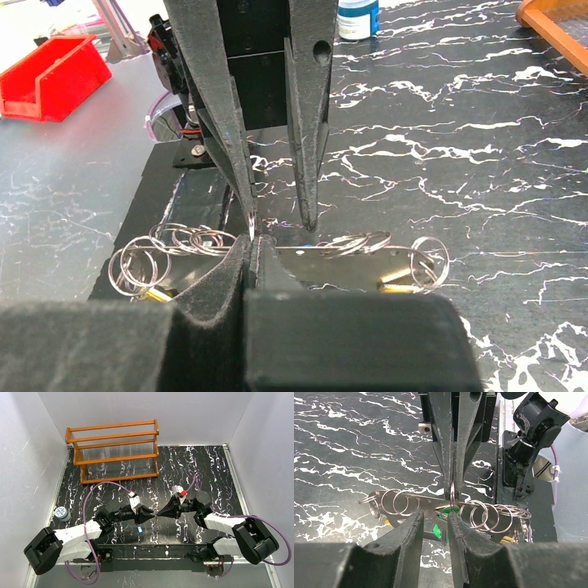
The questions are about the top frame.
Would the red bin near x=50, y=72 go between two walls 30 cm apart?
Yes.
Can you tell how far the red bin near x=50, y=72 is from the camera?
About 56.8 cm.
